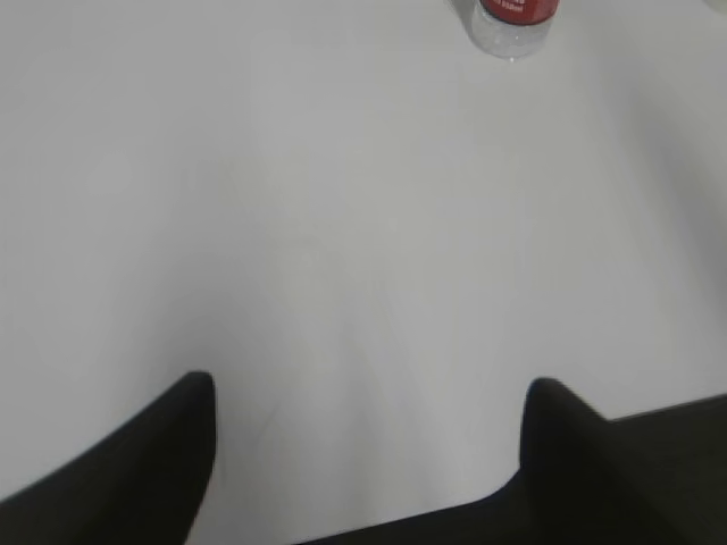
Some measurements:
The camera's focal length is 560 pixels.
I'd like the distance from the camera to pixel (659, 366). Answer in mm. around 317 mm
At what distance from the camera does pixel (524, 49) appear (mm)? around 428 mm
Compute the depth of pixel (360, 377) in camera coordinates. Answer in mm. around 313 mm
